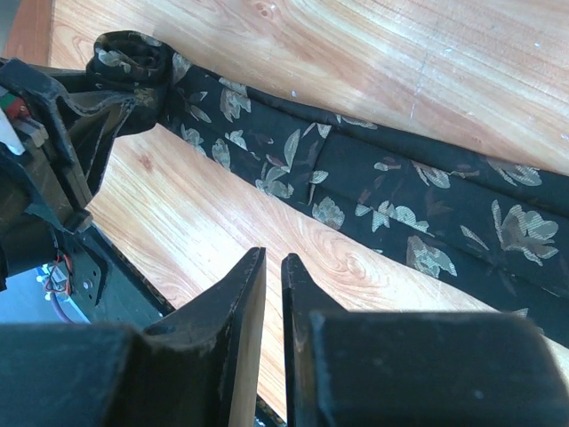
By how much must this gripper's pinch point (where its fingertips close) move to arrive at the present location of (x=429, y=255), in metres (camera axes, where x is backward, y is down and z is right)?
(-0.052, 0.005, 0.082)

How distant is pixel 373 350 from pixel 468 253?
0.583 ft

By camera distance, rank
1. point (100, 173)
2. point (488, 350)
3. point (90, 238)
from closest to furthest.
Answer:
1. point (488, 350)
2. point (100, 173)
3. point (90, 238)

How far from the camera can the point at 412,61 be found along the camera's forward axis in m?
0.19

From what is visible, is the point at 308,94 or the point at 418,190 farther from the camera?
the point at 308,94

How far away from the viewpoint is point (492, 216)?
0.578ft

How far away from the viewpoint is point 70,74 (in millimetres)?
225

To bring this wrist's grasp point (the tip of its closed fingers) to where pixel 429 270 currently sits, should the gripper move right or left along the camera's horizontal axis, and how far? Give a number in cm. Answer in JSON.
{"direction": "right", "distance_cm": 8.3}

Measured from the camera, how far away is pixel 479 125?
0.586 feet

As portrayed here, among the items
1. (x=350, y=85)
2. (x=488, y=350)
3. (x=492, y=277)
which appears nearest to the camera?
(x=488, y=350)

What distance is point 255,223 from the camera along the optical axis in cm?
27.7

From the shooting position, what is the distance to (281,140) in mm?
232

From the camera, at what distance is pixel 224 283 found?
4.18 inches

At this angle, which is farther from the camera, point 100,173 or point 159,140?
point 159,140

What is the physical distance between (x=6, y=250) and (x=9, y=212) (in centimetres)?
28.6

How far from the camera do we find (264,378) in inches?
12.50

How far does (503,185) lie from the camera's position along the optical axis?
174 mm

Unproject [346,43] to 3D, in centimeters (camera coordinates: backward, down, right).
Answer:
(-20.4, -9.2, 3.3)

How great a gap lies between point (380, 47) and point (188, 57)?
0.465ft

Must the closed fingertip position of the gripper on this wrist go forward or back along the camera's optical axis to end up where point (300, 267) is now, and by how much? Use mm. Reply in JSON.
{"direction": "back", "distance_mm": 28}

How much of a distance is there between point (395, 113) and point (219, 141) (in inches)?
4.70

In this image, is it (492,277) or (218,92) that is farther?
(218,92)

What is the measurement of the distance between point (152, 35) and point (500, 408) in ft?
1.04

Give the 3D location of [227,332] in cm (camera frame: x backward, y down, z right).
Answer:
(-7.5, 2.3, -1.1)

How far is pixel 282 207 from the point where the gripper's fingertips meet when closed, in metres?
0.11

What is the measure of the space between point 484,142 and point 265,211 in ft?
0.47

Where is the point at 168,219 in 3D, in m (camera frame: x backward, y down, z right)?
(-0.333, 0.005, -0.101)
